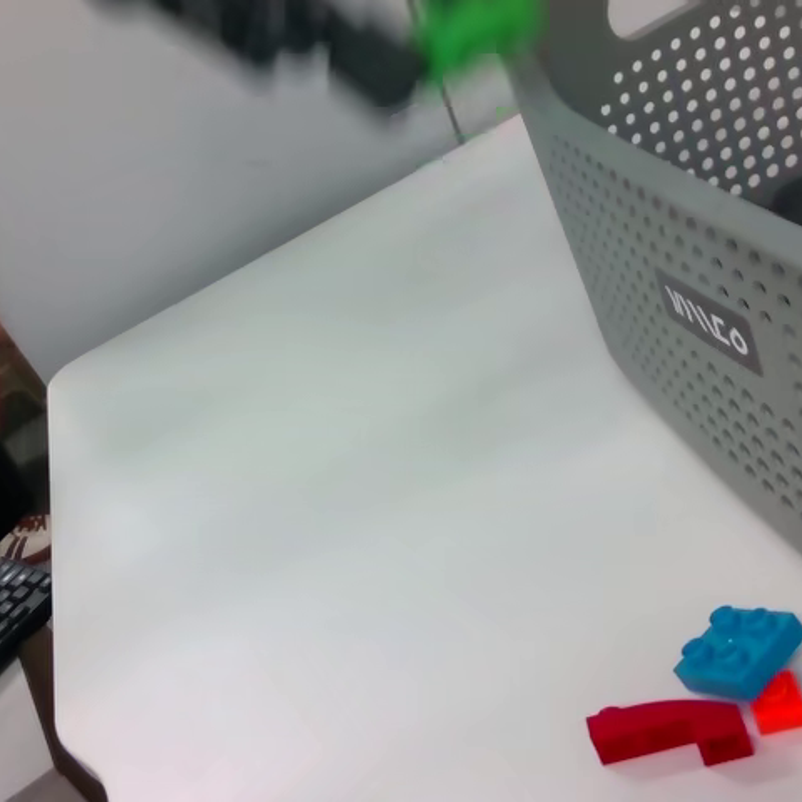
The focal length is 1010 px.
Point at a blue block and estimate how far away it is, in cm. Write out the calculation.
Position in the image: (744, 647)
Edge pixels: (703, 693), (773, 611)
Apparent span = √((773 − 703)² + (693 − 611)²) = 108 px
Actual span ≈ 3.4 cm
Distance = focal length × actual span / apparent span = 1010 × 3.4 / 108 = 31.8 cm
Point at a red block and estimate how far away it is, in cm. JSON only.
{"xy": [625, 734], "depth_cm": 32.6}
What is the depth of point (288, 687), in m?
0.42
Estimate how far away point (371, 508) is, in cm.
48.8
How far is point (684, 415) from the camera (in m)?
0.39
